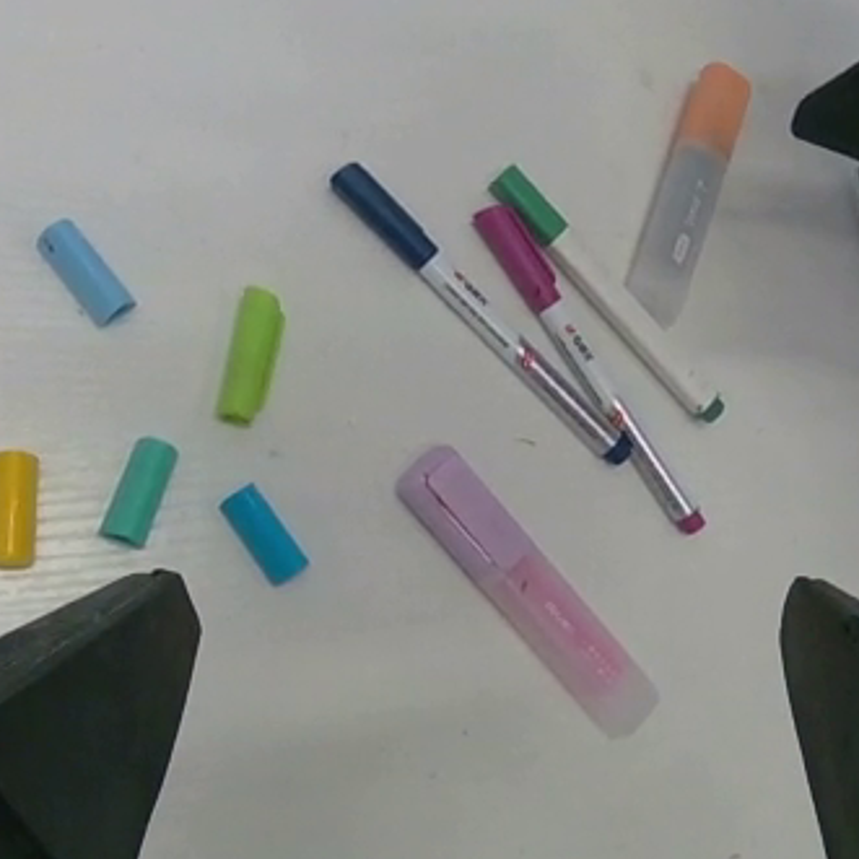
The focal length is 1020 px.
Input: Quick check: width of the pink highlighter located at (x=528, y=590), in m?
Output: 0.024
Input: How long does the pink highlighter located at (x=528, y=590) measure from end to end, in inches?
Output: 4.7
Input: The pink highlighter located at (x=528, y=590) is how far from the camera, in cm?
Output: 33.4
